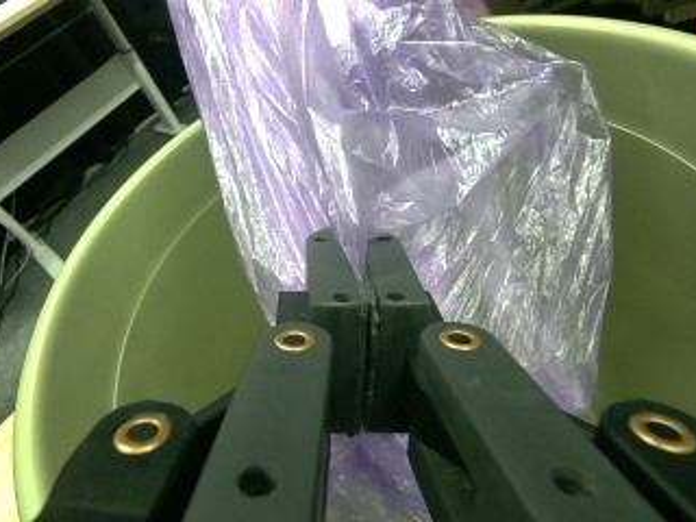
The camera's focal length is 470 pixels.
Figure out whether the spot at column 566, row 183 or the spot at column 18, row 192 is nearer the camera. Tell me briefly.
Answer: The closer one is the spot at column 566, row 183.
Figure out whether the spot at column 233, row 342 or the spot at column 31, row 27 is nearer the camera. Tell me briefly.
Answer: The closer one is the spot at column 233, row 342.
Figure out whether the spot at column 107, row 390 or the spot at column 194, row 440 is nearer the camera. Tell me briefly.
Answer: The closer one is the spot at column 194, row 440.
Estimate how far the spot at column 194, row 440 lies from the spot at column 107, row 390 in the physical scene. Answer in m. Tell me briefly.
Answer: About 0.112 m.
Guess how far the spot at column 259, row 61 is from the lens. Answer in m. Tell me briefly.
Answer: Depth: 0.115 m.
